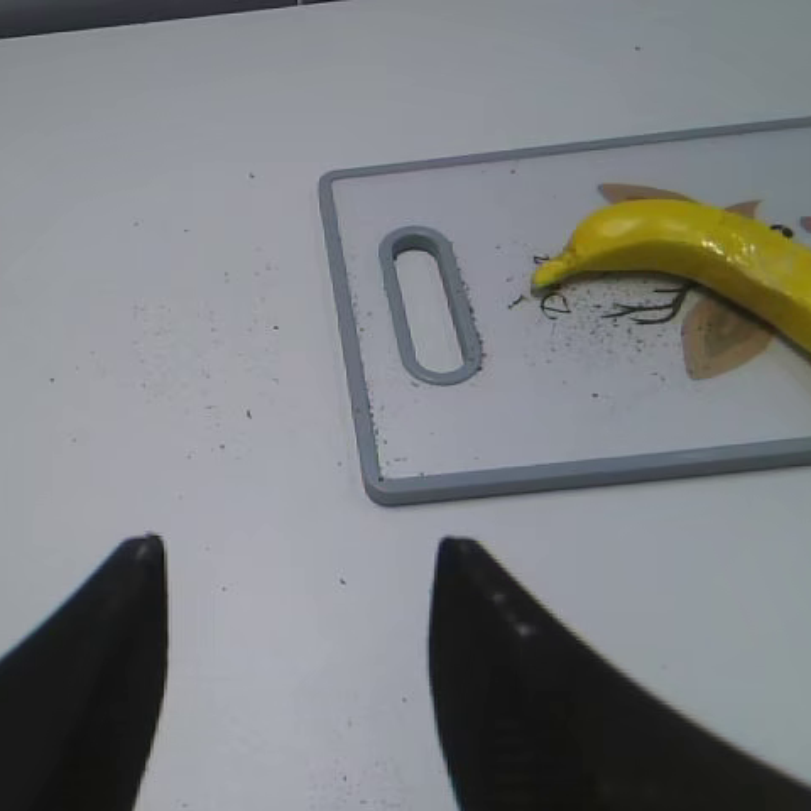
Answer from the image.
| the banana camera range | 40.2 centimeters |
| hand lateral shift for the banana | right 20.2 centimeters |
